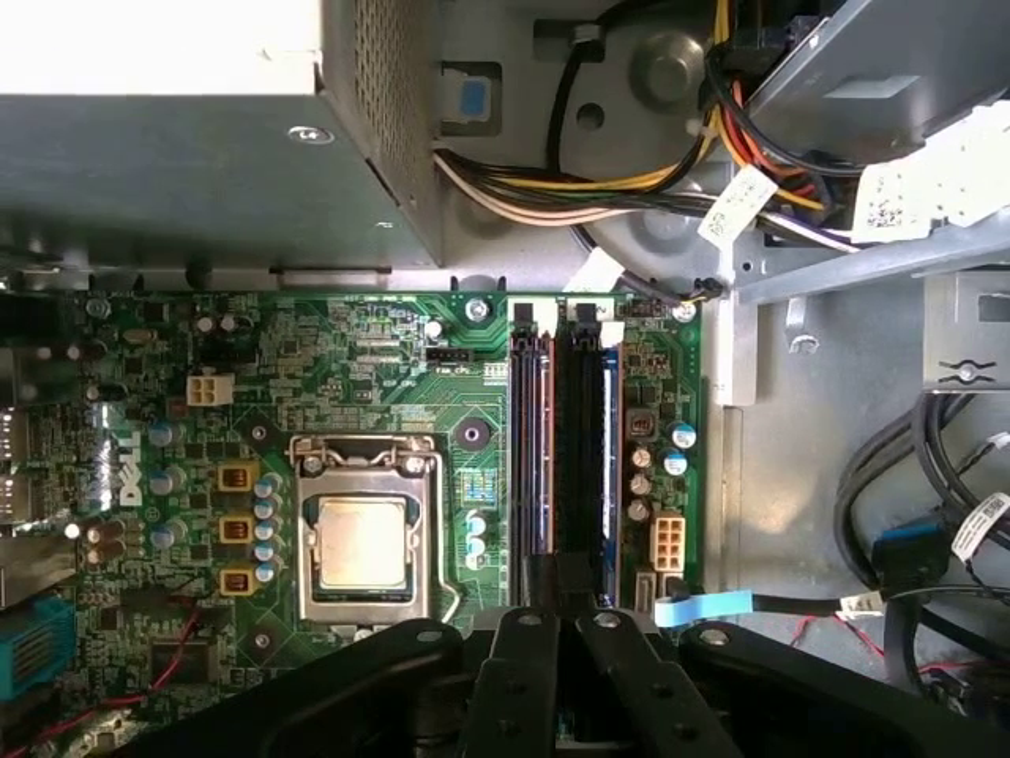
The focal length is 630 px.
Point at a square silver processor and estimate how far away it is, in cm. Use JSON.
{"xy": [363, 529], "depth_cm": 21.6}
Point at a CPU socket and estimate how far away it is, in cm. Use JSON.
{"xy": [370, 488], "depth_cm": 21.6}
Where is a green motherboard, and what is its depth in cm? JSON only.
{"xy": [212, 411], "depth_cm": 21.9}
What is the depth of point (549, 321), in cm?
20.3
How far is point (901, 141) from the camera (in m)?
0.198
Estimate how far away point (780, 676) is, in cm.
9.4
